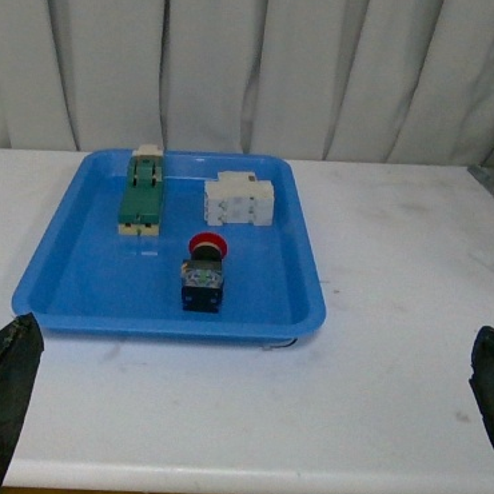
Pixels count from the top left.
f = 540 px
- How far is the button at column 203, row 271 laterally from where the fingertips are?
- That's 0.5 centimeters left.
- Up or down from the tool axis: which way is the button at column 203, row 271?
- It's down in the gripper's frame.
